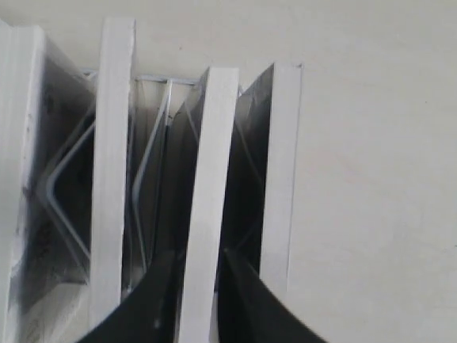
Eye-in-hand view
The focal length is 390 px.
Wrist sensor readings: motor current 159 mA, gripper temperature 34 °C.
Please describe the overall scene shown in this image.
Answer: Several upright, slab-like objects with pale edges and darker sides stand in a row, with thin wire pieces visible between them. A plain, light-coloured surface fills much of the view to the right. Blurred dark shapes, probably the tips of the gripper, appear at the bottom.
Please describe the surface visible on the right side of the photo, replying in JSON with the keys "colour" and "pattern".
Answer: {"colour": "off-white", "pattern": "plain"}
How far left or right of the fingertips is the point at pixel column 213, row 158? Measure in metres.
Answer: Right by 0.005 m
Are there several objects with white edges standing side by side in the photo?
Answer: Yes, there are several.
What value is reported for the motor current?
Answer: 159 mA
